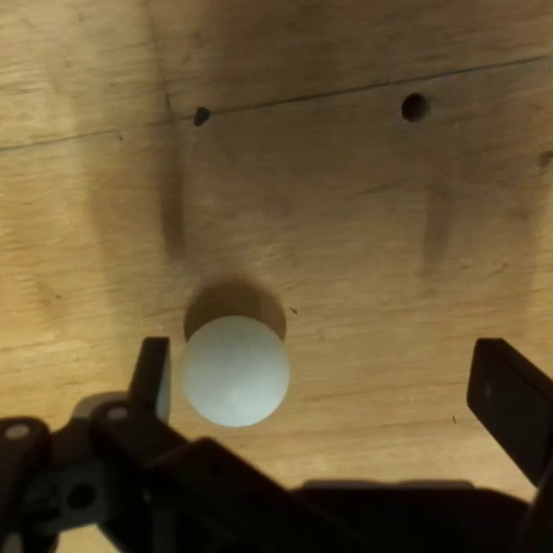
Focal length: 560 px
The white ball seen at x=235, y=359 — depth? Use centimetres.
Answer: About 18.7 cm from the camera.
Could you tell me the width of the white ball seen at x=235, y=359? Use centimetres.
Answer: 3.7 cm or so.
